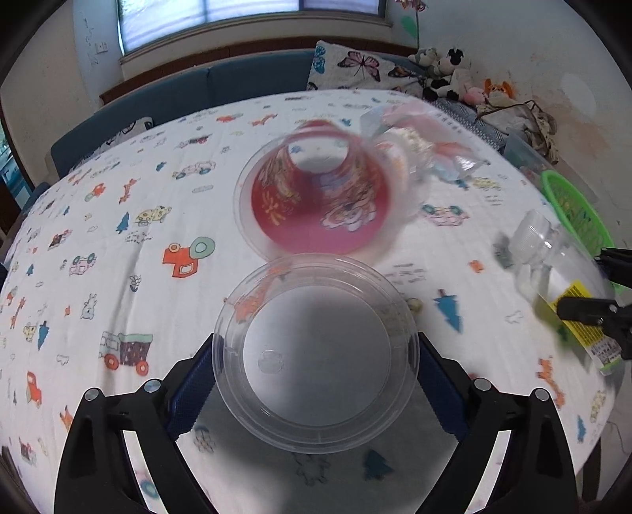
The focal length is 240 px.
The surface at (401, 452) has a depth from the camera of 9.4 centimetres.
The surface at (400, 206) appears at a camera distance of 13.3 centimetres.
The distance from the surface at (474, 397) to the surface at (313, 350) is 7.2 centimetres.
